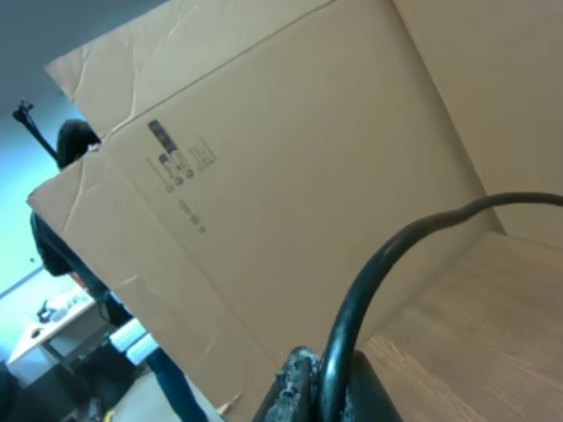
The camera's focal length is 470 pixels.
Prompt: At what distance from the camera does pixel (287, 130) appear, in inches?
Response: 38.2 in

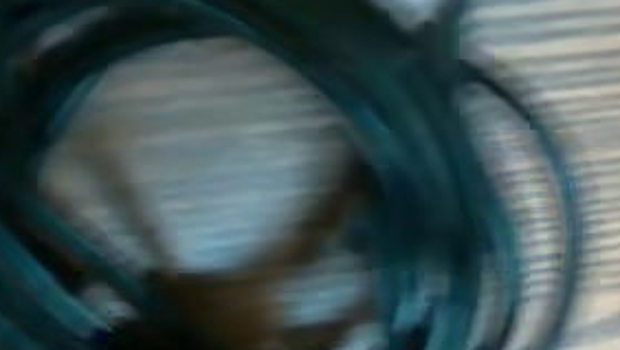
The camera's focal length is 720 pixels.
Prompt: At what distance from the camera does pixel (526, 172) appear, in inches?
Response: 5.8 in

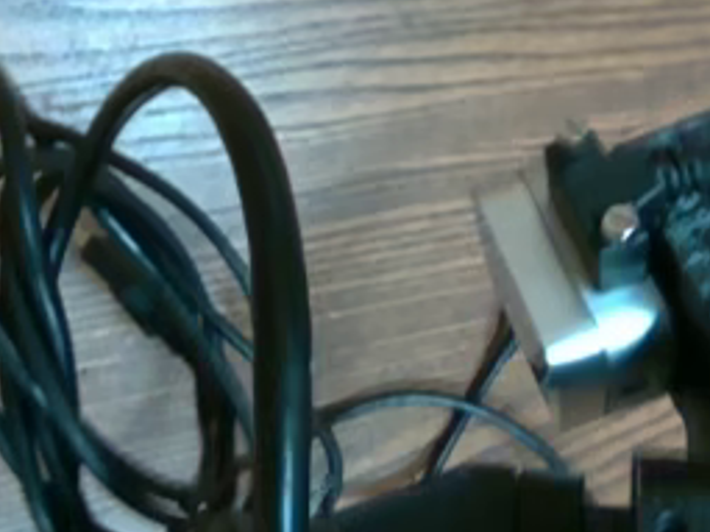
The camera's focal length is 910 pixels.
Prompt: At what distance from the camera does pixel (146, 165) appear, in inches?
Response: 11.4 in

